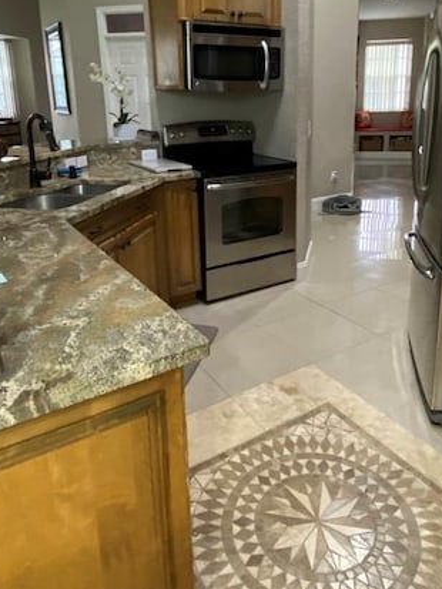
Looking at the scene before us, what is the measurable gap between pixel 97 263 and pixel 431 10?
823 centimetres

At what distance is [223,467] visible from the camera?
79.0 inches

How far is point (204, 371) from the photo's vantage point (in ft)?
8.49

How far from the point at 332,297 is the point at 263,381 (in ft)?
3.47

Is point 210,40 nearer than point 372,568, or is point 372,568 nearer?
point 372,568

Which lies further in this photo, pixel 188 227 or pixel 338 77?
pixel 338 77

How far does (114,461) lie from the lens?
1.02m

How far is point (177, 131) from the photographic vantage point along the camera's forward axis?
313 centimetres

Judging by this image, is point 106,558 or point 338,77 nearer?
point 106,558

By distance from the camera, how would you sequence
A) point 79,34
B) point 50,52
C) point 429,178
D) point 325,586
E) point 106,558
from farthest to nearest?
point 50,52
point 79,34
point 429,178
point 325,586
point 106,558

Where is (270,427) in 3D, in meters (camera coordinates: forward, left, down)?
(2.19, -0.22, 0.53)

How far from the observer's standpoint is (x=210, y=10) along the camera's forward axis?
275 centimetres

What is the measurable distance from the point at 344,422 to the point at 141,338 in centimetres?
142

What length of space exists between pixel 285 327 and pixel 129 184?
1.24 m

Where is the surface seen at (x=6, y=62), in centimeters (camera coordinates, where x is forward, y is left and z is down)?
(812, 377, -413)

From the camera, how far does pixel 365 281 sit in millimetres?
3502

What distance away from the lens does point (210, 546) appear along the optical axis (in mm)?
1716

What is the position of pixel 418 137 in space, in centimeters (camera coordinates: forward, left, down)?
(209, -92, -74)

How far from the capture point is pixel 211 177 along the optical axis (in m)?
2.92

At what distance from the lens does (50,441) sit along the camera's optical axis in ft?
3.10

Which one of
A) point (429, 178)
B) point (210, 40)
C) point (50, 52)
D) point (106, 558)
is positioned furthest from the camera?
point (50, 52)

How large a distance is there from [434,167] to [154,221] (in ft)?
5.26

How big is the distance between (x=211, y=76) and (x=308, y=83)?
0.78 m
